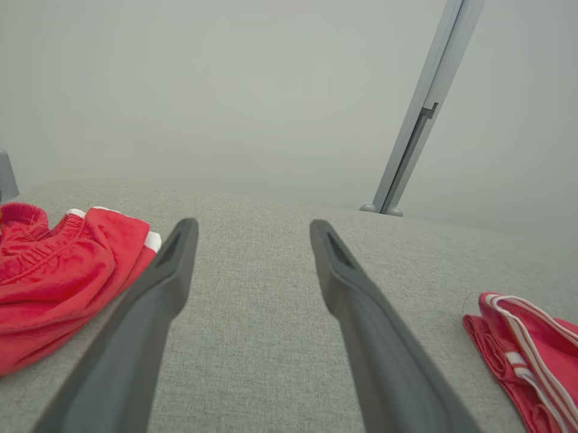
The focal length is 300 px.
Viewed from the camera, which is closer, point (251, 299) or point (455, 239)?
point (251, 299)

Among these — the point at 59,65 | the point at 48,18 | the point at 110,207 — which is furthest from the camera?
the point at 59,65

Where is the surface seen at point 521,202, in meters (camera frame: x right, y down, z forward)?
(0.574, -0.034, 0.770)

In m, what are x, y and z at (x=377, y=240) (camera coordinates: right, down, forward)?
(0.107, 0.030, 0.375)

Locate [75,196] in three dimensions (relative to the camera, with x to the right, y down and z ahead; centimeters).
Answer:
(-28.1, -2.6, 36.4)

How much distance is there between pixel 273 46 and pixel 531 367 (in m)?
0.612

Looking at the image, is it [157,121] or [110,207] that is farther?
[157,121]

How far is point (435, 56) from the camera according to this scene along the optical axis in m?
0.603

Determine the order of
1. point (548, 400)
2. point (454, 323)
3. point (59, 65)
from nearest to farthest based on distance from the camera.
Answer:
1. point (548, 400)
2. point (454, 323)
3. point (59, 65)

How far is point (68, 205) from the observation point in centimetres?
33.7

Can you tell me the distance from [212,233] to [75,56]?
0.569 meters

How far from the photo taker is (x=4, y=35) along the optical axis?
0.538 m

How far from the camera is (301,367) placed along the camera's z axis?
211 mm

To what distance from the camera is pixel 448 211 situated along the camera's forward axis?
78.6 cm

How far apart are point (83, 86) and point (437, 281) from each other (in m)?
0.759

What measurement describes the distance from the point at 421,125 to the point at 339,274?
698 mm

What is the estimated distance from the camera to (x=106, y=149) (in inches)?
26.85

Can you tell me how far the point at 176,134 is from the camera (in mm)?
667

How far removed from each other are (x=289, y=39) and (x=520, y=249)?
530mm

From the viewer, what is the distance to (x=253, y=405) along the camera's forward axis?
7.28 inches

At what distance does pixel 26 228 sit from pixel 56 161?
619 millimetres

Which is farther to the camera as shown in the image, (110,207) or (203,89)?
(203,89)

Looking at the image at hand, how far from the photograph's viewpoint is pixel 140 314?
0.221 feet
